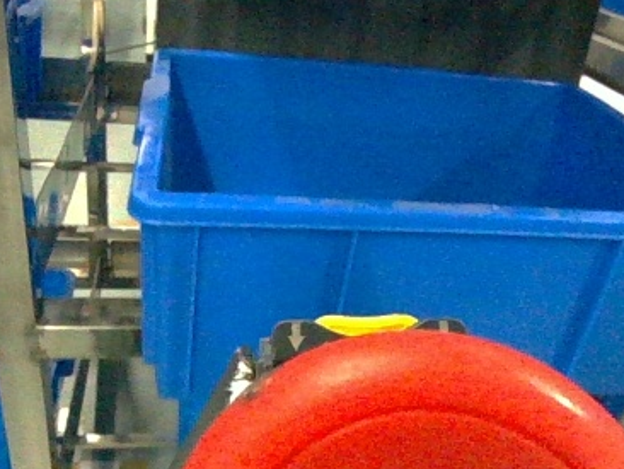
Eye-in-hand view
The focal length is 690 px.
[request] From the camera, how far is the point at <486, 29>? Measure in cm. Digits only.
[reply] 74.3
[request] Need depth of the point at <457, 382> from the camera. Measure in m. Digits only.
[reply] 0.075
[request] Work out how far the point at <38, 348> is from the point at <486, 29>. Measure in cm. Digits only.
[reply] 55.0
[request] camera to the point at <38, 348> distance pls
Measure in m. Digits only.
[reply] 0.559
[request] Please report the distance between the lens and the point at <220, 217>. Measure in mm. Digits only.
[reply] 400
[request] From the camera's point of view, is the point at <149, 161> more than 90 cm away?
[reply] no
